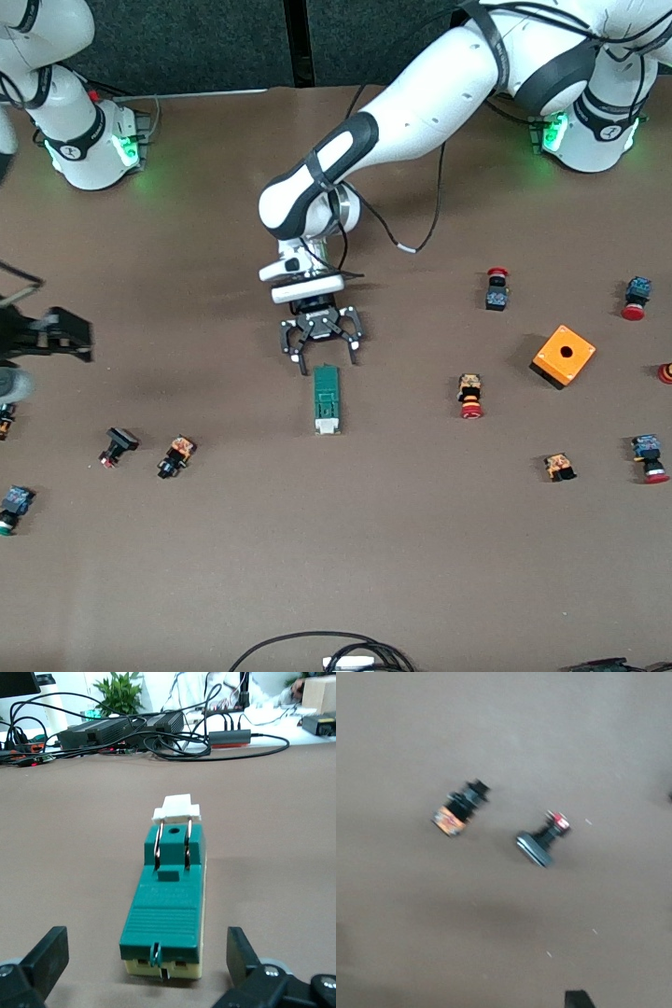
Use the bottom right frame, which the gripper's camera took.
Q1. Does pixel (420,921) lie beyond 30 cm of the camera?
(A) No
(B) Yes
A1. B

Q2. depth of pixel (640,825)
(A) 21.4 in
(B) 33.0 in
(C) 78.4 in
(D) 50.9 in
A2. A

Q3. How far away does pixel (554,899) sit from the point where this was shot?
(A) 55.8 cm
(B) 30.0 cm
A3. A

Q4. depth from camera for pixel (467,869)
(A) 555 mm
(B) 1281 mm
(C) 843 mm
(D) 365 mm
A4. A

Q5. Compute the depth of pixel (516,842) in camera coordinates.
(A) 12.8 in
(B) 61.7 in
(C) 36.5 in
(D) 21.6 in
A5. D

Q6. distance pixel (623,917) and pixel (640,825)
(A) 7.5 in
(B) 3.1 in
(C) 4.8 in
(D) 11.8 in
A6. C

